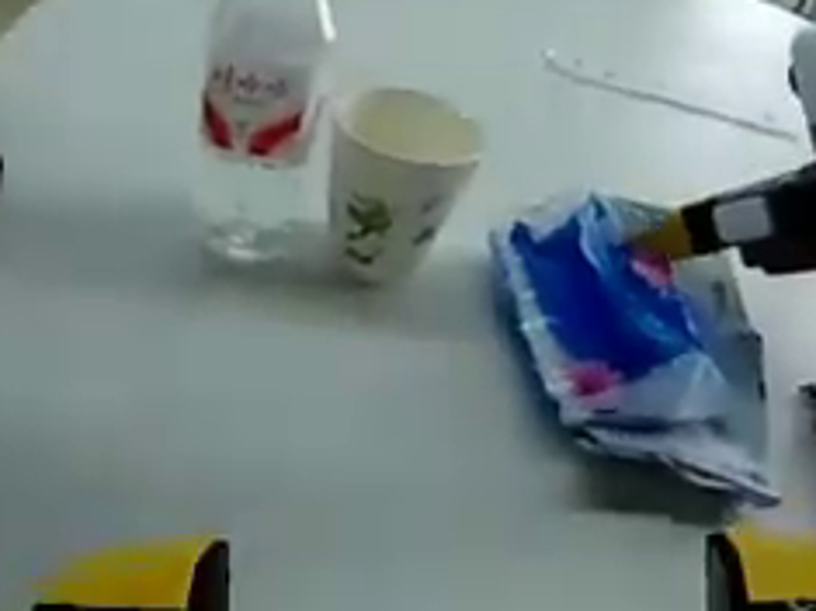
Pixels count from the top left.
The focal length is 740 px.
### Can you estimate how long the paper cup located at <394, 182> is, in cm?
About 9.5 centimetres.

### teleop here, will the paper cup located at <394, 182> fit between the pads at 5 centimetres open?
Nope.

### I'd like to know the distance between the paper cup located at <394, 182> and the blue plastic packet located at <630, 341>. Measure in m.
About 0.132 metres.

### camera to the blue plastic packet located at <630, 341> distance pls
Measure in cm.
About 33.7 centimetres.

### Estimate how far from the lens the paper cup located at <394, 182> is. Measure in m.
About 0.320 metres.

